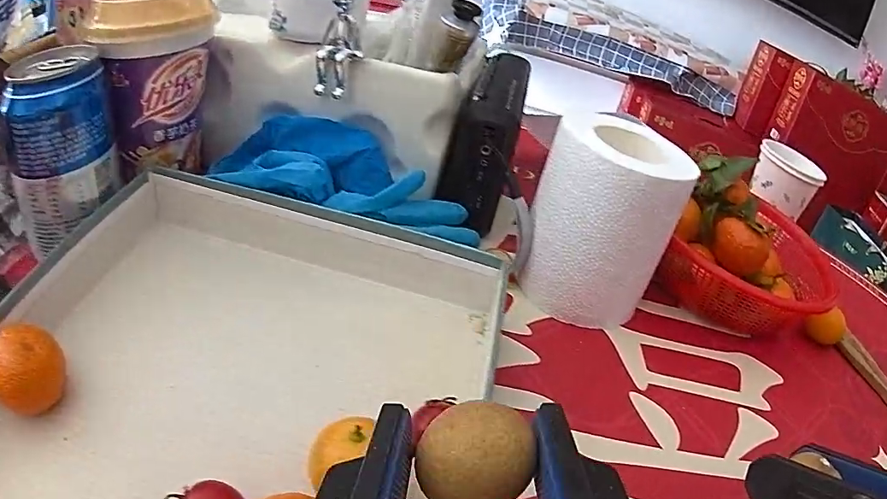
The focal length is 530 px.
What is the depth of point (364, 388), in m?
0.22
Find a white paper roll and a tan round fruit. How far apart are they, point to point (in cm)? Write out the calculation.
White paper roll: at (617, 184), depth ~ 23.4 cm
Tan round fruit: at (474, 459), depth ~ 10.0 cm
Gap in the image plane ~ 10.6 cm
Depth gap = 23.4 - 10.0 = 13.4 cm
Straight-line distance = sqrt(gap in the image plane**2 + depth gap**2) = sqrt(10.6**2 + 13.4**2) = 17.1 cm
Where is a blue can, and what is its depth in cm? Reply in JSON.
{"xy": [61, 138], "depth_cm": 18.3}
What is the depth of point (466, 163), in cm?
29.6
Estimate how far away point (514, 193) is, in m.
0.28
